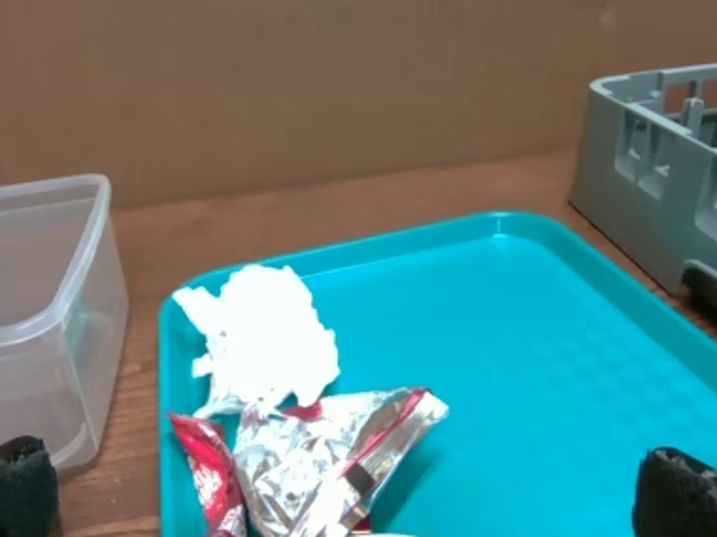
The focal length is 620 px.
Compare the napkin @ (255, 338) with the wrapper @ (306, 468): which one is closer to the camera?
wrapper
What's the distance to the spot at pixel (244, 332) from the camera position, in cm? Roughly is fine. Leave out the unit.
33
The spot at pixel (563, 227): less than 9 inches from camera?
No
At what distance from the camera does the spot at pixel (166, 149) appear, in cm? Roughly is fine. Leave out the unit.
59
